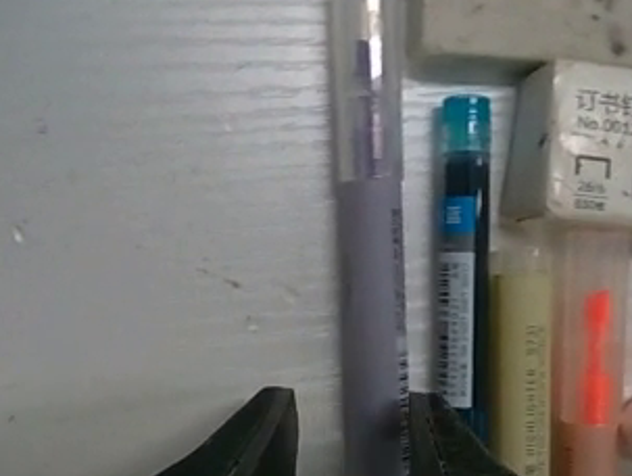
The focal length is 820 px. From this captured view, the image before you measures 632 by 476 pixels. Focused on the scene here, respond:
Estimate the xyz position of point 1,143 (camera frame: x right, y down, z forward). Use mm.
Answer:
(-56, -17, 152)

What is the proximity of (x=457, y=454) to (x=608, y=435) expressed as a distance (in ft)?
0.209

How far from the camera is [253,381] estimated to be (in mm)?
155

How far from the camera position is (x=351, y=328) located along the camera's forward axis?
0.506ft

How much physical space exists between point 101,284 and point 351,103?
0.057 m

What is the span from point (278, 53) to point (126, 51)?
2.8cm

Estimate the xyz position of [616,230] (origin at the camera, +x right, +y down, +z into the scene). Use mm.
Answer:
(57, -1, 152)

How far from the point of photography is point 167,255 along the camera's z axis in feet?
0.506

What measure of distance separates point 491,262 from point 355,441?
0.044m

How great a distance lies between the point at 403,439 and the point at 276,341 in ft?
0.102

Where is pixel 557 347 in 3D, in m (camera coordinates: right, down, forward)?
(0.047, 0.021, 0.156)

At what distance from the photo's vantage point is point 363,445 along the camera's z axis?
0.502ft

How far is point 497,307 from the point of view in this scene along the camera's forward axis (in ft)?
0.511

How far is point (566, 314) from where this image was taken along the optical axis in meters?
0.156

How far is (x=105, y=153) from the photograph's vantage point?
15.4 centimetres

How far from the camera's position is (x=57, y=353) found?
15.1cm

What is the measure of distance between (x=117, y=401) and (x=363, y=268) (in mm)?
52

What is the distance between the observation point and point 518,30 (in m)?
0.153
